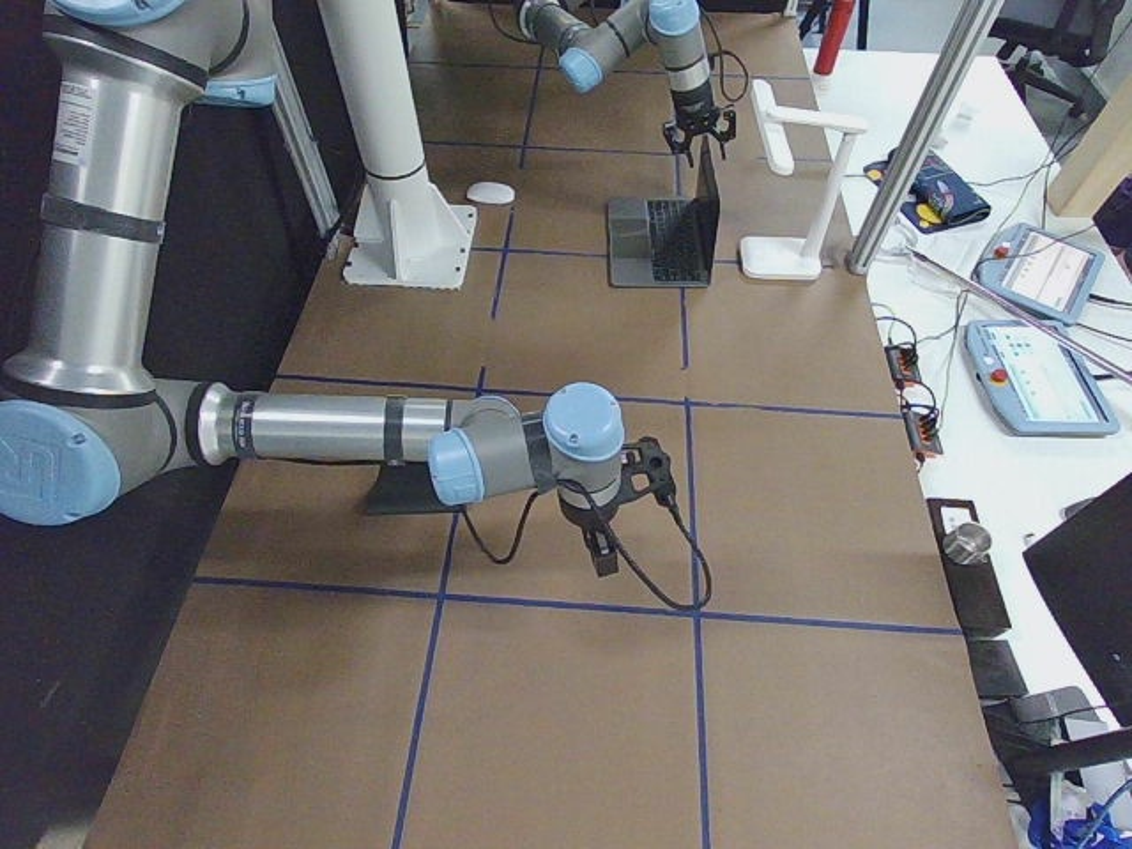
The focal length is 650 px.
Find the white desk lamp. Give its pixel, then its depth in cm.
(800, 257), 144.2 cm
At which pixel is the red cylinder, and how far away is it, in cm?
(835, 29), 199.8 cm
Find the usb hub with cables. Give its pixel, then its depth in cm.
(902, 356), 139.3 cm
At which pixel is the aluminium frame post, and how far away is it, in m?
(910, 170), 1.224 m
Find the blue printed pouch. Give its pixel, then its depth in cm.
(938, 195), 171.9 cm
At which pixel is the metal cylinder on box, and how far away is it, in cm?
(968, 543), 108.2 cm
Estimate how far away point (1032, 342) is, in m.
1.43
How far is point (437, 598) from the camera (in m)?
1.02
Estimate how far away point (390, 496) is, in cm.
109.9
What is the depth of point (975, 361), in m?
1.42
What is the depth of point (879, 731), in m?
0.91
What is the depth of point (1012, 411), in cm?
132.2
